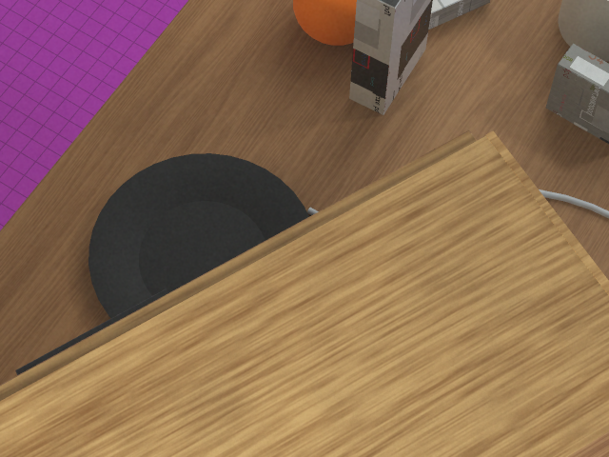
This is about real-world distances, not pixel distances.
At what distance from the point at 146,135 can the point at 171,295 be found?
0.618 meters

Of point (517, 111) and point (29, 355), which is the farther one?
point (517, 111)

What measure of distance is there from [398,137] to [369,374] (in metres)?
0.656

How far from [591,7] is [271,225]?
0.348 meters

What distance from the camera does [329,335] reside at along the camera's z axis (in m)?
0.943

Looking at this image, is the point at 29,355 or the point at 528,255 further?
the point at 29,355

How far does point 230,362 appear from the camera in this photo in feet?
3.068

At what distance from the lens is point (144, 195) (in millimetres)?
1522

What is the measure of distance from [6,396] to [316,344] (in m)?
0.171

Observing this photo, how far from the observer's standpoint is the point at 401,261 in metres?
0.965

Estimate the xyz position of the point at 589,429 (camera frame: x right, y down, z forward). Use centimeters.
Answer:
(15.3, 10.8, 92.1)

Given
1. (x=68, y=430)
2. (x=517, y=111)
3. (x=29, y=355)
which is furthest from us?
(x=517, y=111)

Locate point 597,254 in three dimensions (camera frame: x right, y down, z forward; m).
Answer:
(0.258, 0.023, 1.515)

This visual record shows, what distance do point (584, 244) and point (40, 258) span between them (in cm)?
47.9

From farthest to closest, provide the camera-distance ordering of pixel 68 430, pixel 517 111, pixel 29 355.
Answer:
1. pixel 517 111
2. pixel 29 355
3. pixel 68 430

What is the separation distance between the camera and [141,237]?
151.0 centimetres

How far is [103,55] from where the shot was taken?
2.376 meters

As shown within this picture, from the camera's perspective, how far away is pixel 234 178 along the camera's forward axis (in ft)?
5.023

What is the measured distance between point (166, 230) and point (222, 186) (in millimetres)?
65

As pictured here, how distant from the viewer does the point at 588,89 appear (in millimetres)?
1518

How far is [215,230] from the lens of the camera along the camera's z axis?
1515 millimetres

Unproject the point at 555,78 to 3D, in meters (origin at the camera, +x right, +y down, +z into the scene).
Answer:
(0.224, -0.134, 1.536)
